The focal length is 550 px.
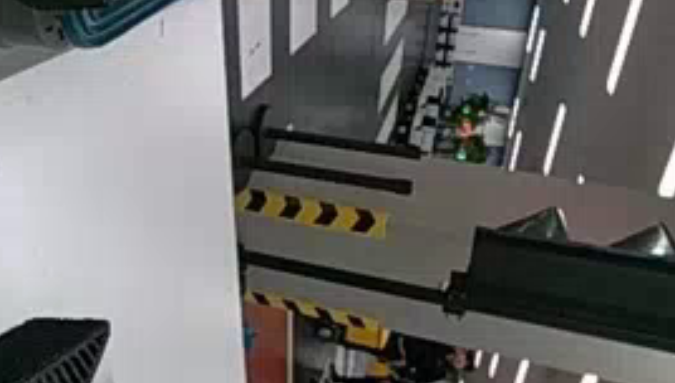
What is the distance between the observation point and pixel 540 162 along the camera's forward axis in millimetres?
9430

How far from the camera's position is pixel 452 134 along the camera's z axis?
36.808ft

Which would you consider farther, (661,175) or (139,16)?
(661,175)

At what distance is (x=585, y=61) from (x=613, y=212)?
219.18 inches

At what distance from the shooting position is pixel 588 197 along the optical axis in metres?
2.98

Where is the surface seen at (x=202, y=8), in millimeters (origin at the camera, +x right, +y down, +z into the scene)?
(-157, -213, 620)

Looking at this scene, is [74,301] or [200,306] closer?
[74,301]

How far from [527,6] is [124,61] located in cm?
1554.6

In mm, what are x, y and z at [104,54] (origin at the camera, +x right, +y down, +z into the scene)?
(-204, -121, 464)

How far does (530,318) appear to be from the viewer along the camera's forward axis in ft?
5.93

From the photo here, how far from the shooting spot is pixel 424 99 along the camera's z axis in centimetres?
1087.7

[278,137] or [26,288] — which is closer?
[26,288]

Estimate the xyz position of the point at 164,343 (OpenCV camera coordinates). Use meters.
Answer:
(-0.215, 0.189, 0.680)

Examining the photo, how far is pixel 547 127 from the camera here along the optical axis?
9.39 m

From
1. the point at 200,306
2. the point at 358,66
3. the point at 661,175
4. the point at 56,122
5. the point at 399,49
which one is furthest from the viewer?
the point at 399,49

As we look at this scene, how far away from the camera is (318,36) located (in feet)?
12.64

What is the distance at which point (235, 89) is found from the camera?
2.61 m

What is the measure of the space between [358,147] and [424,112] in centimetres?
761.3

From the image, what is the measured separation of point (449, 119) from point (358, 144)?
8588 mm

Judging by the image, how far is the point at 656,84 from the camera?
4800 millimetres

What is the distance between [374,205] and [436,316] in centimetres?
65.7

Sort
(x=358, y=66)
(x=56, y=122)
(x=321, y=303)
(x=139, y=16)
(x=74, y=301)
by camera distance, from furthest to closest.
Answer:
1. (x=358, y=66)
2. (x=321, y=303)
3. (x=74, y=301)
4. (x=56, y=122)
5. (x=139, y=16)

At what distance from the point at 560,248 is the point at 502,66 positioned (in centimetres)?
1425.0
